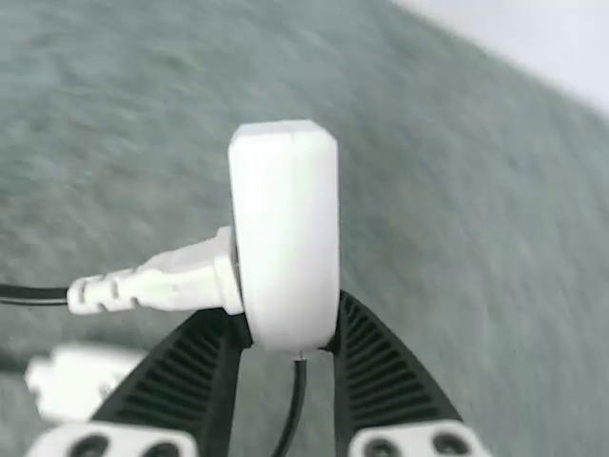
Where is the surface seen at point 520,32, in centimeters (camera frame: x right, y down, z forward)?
(13.7, -13.0, 28.6)

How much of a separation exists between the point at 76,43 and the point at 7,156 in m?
0.06

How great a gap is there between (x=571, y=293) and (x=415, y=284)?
12.4cm

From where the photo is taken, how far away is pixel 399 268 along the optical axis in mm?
249

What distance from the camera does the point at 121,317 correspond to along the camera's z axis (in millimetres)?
197

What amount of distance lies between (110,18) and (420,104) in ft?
0.58

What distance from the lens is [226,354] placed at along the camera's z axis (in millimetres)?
101

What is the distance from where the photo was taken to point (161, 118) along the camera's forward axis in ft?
0.69

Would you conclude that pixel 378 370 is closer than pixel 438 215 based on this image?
Yes

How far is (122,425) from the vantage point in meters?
0.07

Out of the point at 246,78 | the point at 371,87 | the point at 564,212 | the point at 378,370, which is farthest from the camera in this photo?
the point at 564,212

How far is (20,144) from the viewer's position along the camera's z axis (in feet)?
0.62

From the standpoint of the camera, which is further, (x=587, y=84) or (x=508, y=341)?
(x=587, y=84)

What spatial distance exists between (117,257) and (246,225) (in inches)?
5.02

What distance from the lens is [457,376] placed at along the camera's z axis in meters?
0.25

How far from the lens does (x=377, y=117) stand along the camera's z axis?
256mm

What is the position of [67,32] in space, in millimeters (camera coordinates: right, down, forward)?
(-116, -92, 201)

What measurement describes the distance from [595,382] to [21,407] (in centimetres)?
33.6

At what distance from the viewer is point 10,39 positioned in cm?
19.2

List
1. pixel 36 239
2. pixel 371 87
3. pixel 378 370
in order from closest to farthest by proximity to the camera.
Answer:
pixel 378 370
pixel 36 239
pixel 371 87

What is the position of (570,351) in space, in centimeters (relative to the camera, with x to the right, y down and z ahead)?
(17.1, 8.2, 28.8)

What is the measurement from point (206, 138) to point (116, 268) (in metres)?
0.08

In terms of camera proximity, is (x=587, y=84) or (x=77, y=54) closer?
(x=77, y=54)
